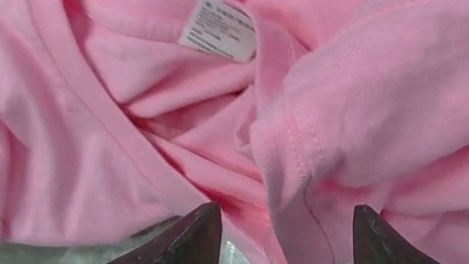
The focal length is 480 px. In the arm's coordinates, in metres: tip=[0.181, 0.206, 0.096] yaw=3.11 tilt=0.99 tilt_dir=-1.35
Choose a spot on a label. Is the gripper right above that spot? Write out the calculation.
Label: at (220, 28)
Going straight down, the gripper lands at: (284, 217)
Gap right in the image ≈ -0.044 m
Gap up in the image ≈ 0.077 m
Image right, in the arm's axes = (cos(yaw), sin(yaw)) = (cos(3.11), sin(3.11)) = (-1.000, 0.032)
Image up, in the arm's axes = (-sin(yaw), cos(yaw)) = (-0.032, -1.000)
Move = gap right × image right + gap up × image up = -0.044 × (-1.000, 0.032) + 0.077 × (-0.032, -1.000) = (0.042, -0.078) m
New position = tip + move = (0.181, 0.206) + (0.042, -0.078) = (0.223, 0.128) m
Length of the move = √(0.042² + (-0.078)²) = 0.089 m
Lined up (within 0.02 m)? 0.089 ≥ 0.02, so no
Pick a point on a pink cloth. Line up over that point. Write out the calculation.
Pink cloth: at (464, 71)
Going straight down, the gripper lands at: (284, 217)
Gap right in the image ≈ 0.054 m
Gap up in the image ≈ 0.044 m
Image right, in the arm's axes = (cos(yaw), sin(yaw)) = (cos(3.11), sin(3.11)) = (-1.000, 0.032)
Image up, in the arm's axes = (-sin(yaw), cos(yaw)) = (-0.032, -1.000)
Move = gap right × image right + gap up × image up = 0.054 × (-1.000, 0.032) + 0.044 × (-0.032, -1.000) = (-0.055, -0.042) m
New position = tip + move = (0.181, 0.206) + (-0.055, -0.042) = (0.126, 0.164) m
Length of the move = √((-0.055)² + (-0.042)²) = 0.069 m
Lined up before the move (within 0.02 m)? 0.069 ≥ 0.02, so no
